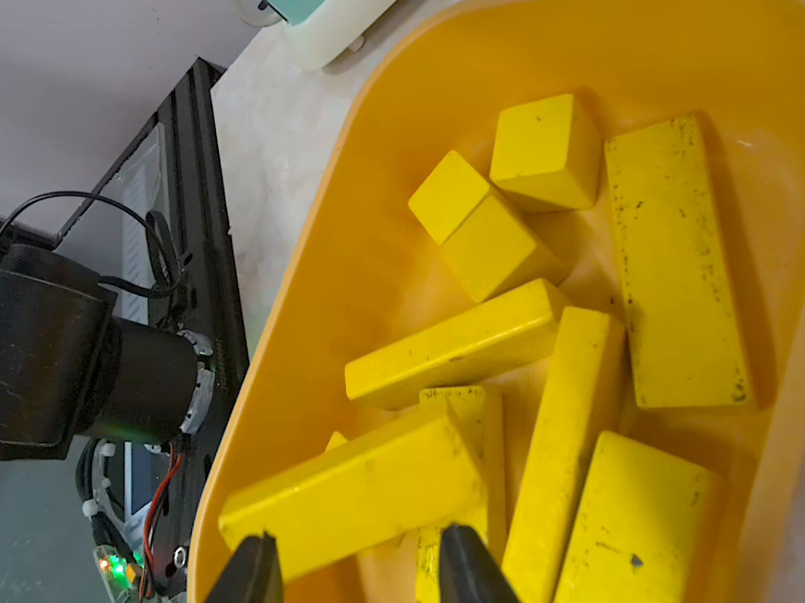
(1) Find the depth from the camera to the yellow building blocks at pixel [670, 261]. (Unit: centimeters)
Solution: approx. 17.1 centimeters
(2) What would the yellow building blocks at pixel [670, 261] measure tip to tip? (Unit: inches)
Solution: approx. 3.5 inches
